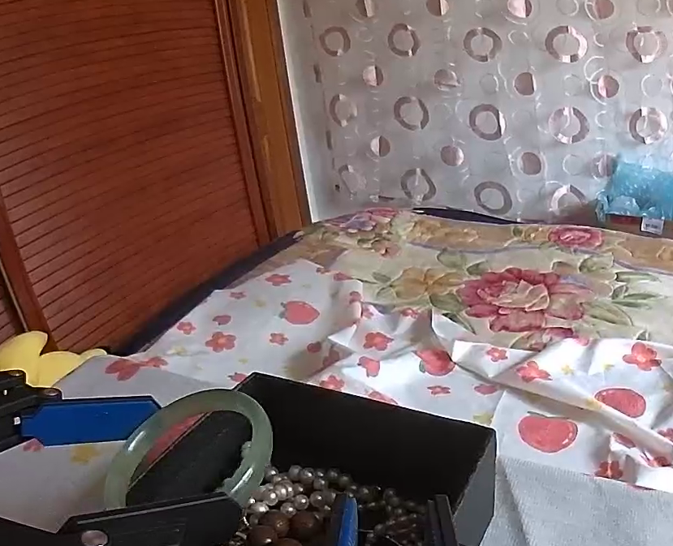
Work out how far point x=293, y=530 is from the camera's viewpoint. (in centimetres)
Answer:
Estimated at 18.9cm.
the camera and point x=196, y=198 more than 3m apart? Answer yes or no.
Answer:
no
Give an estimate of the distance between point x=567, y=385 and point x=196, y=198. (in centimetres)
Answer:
approx 92.8cm
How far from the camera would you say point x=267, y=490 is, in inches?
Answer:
Around 8.1in.
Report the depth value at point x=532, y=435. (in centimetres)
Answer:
About 57.9cm from the camera.
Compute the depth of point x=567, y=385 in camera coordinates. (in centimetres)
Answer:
Somewhere near 65.1cm.
